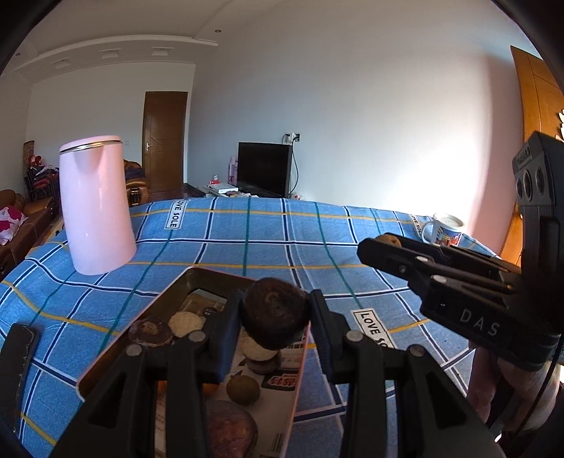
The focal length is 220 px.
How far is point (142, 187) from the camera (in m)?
2.711
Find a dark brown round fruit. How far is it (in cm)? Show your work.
Position in the image: (275, 310)
Endpoints: (243, 297), (303, 329)
Size in pixels = √((303 − 243)² + (329 − 297)²) = 68 px
Real size ≈ 3.4 cm
Distance from the camera = focal length × real size / size in pixels = 220 × 3.4 / 68 = 11.0 cm
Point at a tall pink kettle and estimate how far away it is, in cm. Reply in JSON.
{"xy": [97, 217], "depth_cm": 24.4}
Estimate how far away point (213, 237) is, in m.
0.406
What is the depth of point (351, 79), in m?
1.157
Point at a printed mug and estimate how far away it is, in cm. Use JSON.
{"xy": [447, 228], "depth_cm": 39.8}
